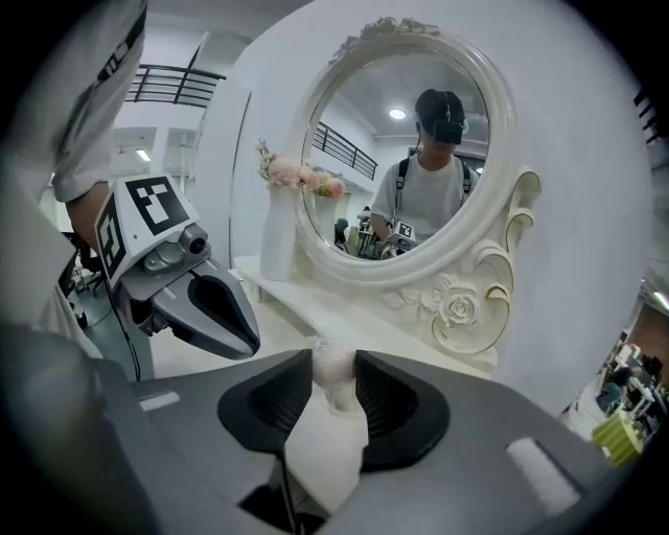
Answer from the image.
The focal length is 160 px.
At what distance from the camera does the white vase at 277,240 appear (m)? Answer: 0.381 m.
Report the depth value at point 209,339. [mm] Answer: 106 mm.
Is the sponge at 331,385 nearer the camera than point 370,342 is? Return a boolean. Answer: True
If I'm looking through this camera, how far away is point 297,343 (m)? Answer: 0.339 m.
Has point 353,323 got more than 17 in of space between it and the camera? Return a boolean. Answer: False
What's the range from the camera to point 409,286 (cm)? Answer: 27.0 cm.
